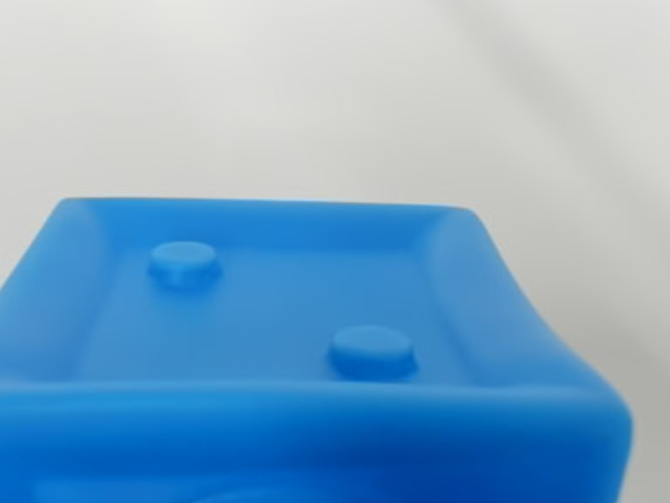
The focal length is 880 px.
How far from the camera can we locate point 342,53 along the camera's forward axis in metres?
0.225

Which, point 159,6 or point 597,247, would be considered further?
point 597,247

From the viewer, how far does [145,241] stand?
100mm

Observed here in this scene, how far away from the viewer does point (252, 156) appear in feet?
0.761

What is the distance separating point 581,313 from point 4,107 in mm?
166

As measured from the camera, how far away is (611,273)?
24.9cm

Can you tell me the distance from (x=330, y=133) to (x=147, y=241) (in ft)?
0.448

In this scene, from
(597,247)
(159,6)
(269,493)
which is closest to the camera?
(269,493)

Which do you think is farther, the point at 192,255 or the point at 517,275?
the point at 517,275

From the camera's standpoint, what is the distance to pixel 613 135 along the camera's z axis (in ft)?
0.776

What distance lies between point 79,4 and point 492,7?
0.341 ft

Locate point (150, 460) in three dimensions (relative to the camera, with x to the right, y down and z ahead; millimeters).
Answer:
(-14, 16, 69)

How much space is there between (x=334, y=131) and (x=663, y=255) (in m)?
0.097

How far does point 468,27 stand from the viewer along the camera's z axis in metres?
0.225

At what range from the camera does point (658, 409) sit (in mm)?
264

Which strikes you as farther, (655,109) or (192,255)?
(655,109)

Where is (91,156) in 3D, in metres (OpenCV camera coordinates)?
(-0.064, -0.025, 0.229)

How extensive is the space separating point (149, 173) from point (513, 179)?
97 millimetres

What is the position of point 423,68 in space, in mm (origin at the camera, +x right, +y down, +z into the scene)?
(23, -47, 227)

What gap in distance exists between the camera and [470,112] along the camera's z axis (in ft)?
0.761

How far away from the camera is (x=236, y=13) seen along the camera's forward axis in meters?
0.220

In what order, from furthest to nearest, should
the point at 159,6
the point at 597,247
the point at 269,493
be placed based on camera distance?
the point at 597,247 → the point at 159,6 → the point at 269,493

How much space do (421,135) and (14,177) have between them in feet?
0.354
